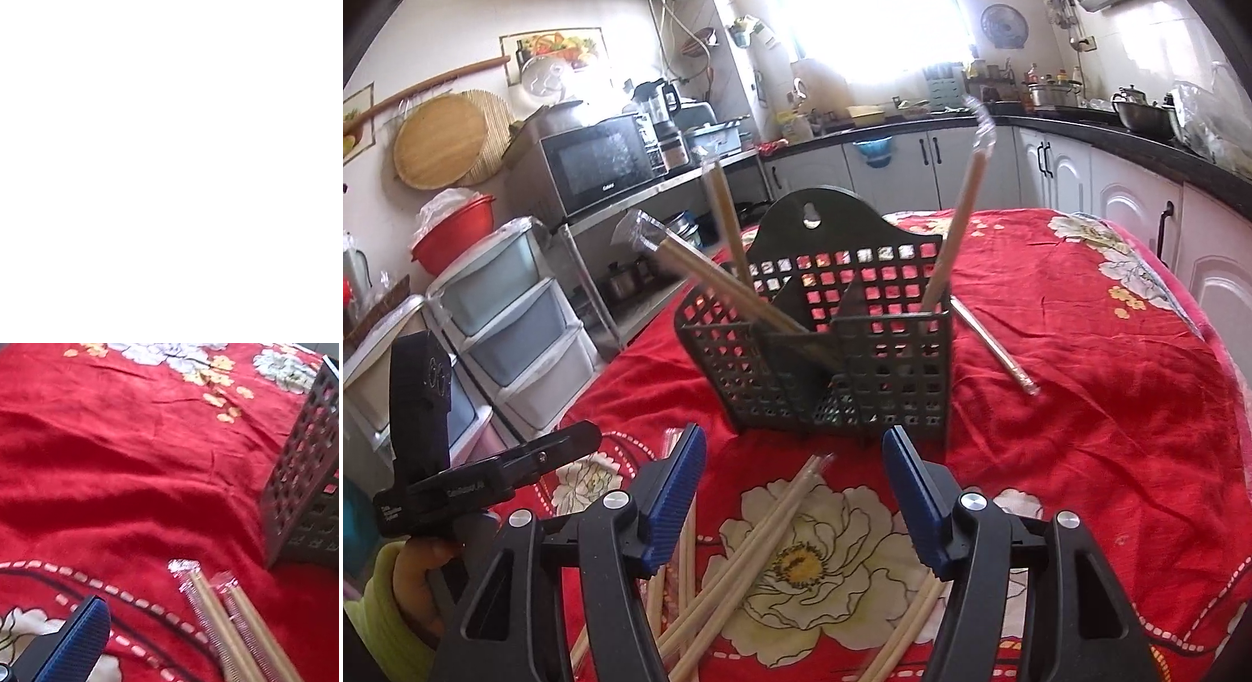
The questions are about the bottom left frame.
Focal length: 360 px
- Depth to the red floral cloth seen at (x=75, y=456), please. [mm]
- 251 mm
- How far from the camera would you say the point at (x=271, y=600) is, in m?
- 0.207 m
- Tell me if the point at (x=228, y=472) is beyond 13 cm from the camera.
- Yes
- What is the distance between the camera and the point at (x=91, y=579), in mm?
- 194 mm
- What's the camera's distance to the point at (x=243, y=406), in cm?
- 35.9 cm
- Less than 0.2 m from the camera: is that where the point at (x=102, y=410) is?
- No
